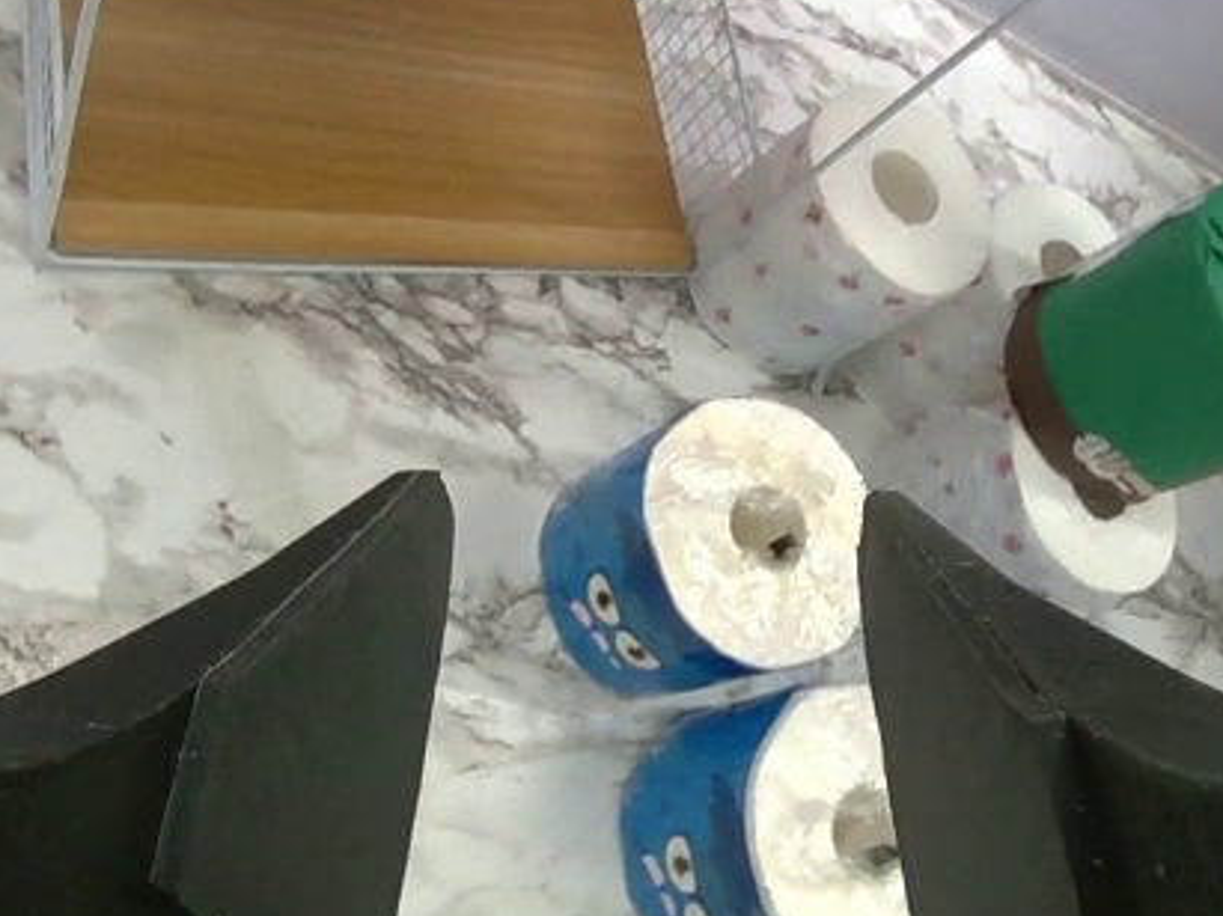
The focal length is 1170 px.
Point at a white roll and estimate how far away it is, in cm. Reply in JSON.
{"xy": [938, 361], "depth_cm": 60.8}
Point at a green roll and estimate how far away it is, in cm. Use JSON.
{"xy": [1215, 346], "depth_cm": 45.9}
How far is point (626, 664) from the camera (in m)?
0.477
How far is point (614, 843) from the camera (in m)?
0.490
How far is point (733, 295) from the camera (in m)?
0.585
